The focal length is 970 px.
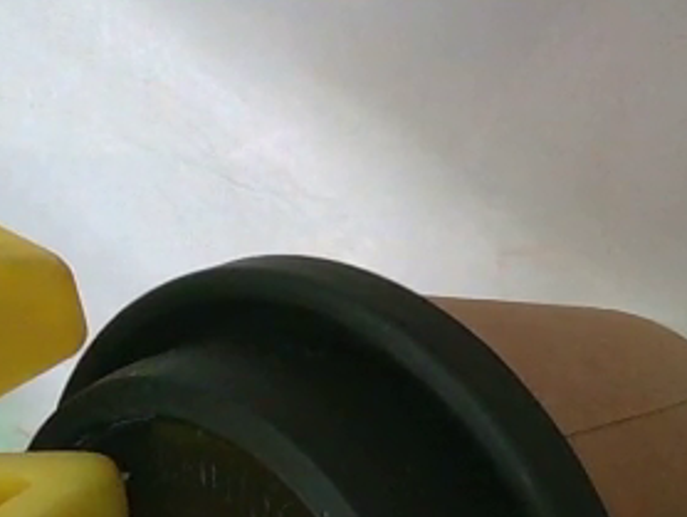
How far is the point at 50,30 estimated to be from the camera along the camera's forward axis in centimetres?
30.5

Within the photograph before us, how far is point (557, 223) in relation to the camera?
19.1cm

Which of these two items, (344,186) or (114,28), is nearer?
(344,186)

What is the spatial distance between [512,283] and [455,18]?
0.056 meters

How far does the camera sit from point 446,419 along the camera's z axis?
0.095 m

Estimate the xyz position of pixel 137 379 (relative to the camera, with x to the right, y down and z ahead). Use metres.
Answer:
(-0.021, 0.013, 0.105)

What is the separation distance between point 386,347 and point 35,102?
0.791 ft

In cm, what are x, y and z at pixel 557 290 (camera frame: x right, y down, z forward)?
(4.3, 0.6, 19.1)

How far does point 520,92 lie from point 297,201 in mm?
66

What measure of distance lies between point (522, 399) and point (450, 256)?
4.58 inches

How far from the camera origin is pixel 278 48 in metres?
0.242

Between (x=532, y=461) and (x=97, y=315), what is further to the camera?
(x=97, y=315)

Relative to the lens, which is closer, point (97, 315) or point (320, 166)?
point (320, 166)

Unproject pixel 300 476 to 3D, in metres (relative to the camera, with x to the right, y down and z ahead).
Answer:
(-0.004, 0.020, 0.090)

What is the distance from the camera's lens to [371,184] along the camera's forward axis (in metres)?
0.224

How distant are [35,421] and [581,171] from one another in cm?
21.0

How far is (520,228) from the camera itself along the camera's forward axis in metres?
0.197

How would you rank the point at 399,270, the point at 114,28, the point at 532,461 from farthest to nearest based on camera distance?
1. the point at 114,28
2. the point at 399,270
3. the point at 532,461

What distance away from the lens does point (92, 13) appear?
0.953 feet

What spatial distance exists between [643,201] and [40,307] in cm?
10.6

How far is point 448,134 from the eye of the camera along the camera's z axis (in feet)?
0.684

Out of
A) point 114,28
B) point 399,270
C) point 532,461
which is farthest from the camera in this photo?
point 114,28

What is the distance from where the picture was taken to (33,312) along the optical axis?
5.53 inches
